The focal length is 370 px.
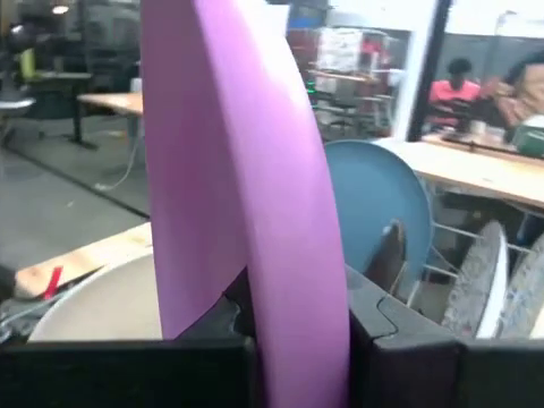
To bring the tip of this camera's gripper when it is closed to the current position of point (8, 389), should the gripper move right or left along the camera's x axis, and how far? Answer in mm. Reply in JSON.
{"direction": "left", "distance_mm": 35}

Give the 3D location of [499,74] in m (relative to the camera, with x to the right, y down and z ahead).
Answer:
(1.723, -0.984, 2.766)

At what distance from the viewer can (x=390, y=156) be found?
560 mm

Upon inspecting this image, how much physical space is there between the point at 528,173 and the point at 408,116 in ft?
2.21

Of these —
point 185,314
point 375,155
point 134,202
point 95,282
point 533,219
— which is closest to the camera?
point 185,314

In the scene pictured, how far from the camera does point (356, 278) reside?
3.30 inches

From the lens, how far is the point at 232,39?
0.225 ft

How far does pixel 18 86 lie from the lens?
11.394 ft

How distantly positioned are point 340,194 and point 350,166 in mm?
48

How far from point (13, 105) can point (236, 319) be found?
368.8cm

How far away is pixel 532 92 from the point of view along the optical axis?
8.862 ft

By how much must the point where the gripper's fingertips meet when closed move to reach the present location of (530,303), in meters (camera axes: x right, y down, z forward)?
(0.291, 0.097, 0.316)

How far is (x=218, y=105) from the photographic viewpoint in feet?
0.21

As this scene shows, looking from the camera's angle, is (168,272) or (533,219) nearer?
(168,272)

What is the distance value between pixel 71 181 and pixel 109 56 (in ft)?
5.55

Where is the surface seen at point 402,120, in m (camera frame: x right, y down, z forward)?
(0.723, -0.460, 2.029)

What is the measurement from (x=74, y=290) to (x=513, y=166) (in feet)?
7.57

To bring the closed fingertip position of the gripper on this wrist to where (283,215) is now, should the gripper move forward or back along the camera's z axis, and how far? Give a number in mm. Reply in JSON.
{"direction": "back", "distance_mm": 46}

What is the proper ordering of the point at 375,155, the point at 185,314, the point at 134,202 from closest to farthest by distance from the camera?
the point at 185,314
the point at 375,155
the point at 134,202

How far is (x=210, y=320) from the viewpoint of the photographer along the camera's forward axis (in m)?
0.06

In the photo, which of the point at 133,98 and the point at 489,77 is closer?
the point at 489,77

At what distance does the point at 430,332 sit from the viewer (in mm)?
62

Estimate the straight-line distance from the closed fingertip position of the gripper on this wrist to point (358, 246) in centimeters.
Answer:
46.4

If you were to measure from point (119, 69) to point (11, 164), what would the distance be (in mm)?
1550

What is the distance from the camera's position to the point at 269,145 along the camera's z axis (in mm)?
65

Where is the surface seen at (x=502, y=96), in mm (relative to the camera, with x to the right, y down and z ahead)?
(1765, -820, 2794)

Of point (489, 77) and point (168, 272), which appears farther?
point (489, 77)
